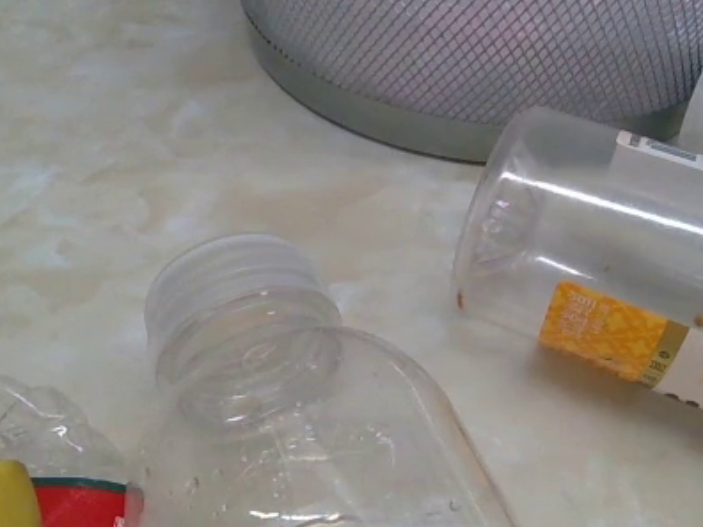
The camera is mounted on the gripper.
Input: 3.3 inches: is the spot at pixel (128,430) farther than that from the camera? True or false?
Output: true
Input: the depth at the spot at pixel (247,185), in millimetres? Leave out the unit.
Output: 235
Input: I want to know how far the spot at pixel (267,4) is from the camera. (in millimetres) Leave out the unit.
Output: 251
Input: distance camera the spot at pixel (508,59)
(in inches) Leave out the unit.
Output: 8.3
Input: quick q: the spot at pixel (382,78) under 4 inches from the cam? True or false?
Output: false
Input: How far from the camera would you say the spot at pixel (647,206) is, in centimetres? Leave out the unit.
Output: 15.0
